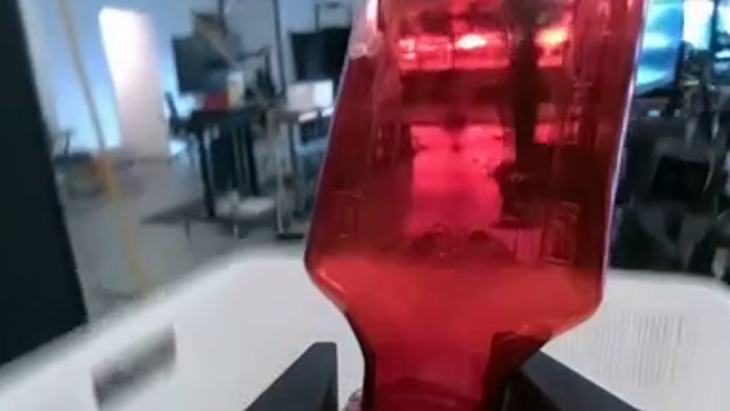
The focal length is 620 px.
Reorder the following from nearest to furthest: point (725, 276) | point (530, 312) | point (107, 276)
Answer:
point (530, 312) < point (725, 276) < point (107, 276)

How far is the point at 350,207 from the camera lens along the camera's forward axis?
0.278 ft

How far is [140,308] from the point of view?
1.334 feet

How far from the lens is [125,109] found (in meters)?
3.779

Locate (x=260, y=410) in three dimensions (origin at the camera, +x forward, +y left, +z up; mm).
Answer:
(77, 13, -26)

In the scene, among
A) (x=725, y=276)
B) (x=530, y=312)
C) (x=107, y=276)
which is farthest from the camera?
(x=107, y=276)

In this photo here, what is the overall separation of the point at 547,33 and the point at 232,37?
4.247 meters

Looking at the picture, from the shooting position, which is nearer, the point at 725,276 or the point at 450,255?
the point at 450,255

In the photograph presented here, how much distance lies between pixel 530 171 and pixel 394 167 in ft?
0.058

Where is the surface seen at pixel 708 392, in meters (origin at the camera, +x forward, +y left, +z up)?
(0.357, -0.201, -0.110)

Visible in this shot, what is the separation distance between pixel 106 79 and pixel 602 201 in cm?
405.1

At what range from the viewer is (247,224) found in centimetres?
380.8

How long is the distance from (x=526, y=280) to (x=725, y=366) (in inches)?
12.59

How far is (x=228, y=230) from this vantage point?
3.812 metres

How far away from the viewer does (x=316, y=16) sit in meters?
4.416

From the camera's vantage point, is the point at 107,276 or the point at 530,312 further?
the point at 107,276

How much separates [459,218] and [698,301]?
1.192 feet

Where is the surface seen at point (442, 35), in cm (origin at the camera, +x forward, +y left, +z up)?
(8.3, -1.0, 2.2)

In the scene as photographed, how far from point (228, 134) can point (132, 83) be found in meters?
0.647

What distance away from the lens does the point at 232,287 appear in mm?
483

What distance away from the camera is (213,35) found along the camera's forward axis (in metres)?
4.042

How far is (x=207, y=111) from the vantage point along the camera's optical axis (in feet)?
12.995

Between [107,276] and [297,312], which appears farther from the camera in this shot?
[107,276]
